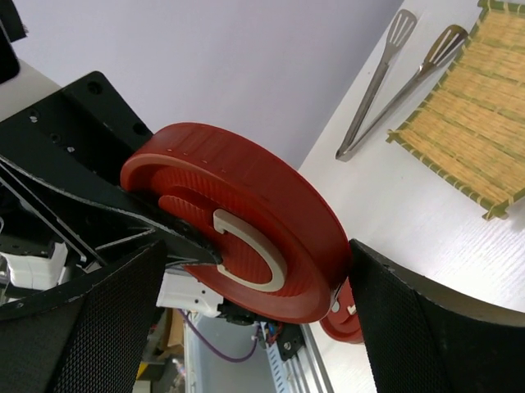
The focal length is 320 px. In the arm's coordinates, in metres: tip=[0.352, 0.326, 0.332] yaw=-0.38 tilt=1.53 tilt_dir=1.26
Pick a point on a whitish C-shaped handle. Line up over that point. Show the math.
Whitish C-shaped handle: pixel (225, 221)
Going straight down, the gripper lands at: (254, 242)
Offset right in the picture ≈ 0.014 m, after correcting for the viewing angle (in raw pixels, the point is left of the landing spot)
Offset up in the picture ≈ -0.004 m
Picture right, in the arm's axes = (cos(yaw), sin(yaw)) = (cos(-0.38), sin(-0.38)) = (0.929, -0.371)
Picture up, in the arm's axes = (-sin(yaw), cos(yaw)) = (0.371, 0.929)
Move = offset right × picture right + offset up × picture up = 0.014 × (0.929, -0.371) + (-0.004) × (0.371, 0.929) = (0.012, -0.009) m
Goal = tip + move = (0.352, 0.326) + (0.012, -0.009) = (0.364, 0.317) m
Length of the move = √(0.012² + (-0.009)²) = 0.015 m
Already lined up (within 0.02 m)? 0.015 < 0.02, so yes
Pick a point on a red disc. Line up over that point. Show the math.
Red disc: pixel (201, 168)
Going straight down, the gripper lands at: (254, 242)
Offset right in the picture ≈ 0.032 m, after correcting for the viewing angle (in raw pixels, the point is left of the landing spot)
Offset up in the picture ≈ 0.002 m
Picture right, in the arm's axes = (cos(yaw), sin(yaw)) = (cos(-0.38), sin(-0.38)) = (0.929, -0.371)
Picture up, in the arm's axes = (-sin(yaw), cos(yaw)) = (0.371, 0.929)
Move = offset right × picture right + offset up × picture up = 0.032 × (0.929, -0.371) + 0.002 × (0.371, 0.929) = (0.030, -0.010) m
Goal = tip + move = (0.352, 0.326) + (0.030, -0.010) = (0.382, 0.316) m
Length of the move = √(0.030² + (-0.010)²) = 0.032 m
Already lined up (within 0.02 m)? 0.032 ≥ 0.02, so no
